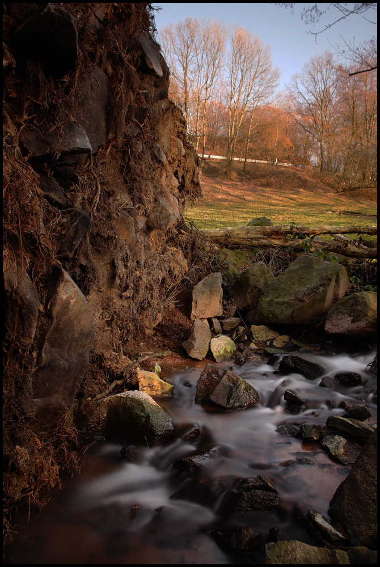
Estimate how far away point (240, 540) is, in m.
2.32
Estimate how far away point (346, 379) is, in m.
4.62
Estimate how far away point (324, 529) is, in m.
2.35
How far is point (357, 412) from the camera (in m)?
3.77
